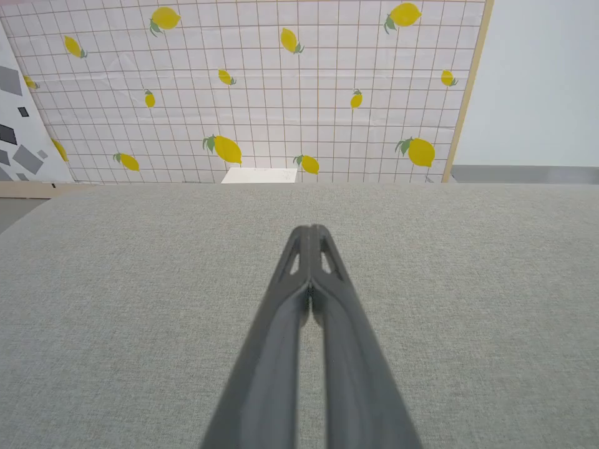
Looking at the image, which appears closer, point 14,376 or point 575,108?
point 14,376

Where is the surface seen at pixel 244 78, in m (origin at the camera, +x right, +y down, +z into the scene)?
(-0.138, -0.371, 0.766)

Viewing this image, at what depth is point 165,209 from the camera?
38.2 centimetres

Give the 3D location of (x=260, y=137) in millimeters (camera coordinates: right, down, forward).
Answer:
(-110, -245, 857)

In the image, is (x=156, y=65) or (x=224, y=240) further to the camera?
(x=156, y=65)

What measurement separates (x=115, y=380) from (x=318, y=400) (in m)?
0.141

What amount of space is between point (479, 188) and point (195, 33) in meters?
0.703

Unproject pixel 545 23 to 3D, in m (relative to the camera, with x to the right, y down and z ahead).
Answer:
(0.657, -0.538, 0.779)

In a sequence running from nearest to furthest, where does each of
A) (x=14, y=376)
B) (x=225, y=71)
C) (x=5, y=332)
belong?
(x=14, y=376) < (x=5, y=332) < (x=225, y=71)

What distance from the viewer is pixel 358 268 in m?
0.285

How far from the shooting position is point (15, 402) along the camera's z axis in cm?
20.4

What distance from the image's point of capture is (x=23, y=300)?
0.276 meters

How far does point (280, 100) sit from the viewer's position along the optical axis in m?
0.793

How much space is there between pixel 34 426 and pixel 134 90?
0.822 m

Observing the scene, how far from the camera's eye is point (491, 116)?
933 millimetres

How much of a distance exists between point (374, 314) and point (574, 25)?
3.455 feet

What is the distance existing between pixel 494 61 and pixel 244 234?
92.6 centimetres

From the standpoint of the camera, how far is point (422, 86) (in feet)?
2.441

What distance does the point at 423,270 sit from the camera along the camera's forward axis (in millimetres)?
284

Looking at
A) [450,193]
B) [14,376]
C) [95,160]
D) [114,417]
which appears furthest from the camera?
[95,160]

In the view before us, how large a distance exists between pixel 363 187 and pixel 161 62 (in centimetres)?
65.5

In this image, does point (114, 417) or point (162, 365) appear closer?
point (114, 417)

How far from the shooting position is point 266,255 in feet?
0.996
